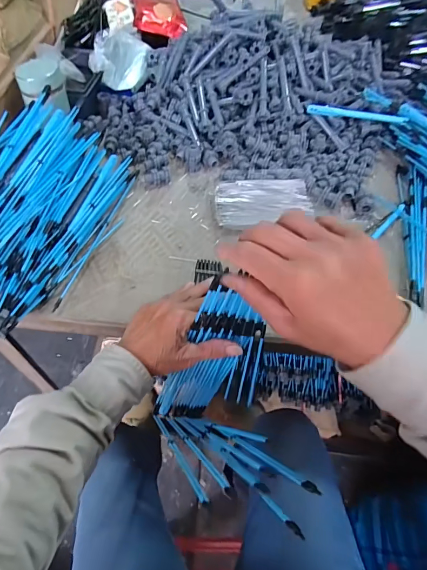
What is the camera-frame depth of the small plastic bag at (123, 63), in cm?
61.4
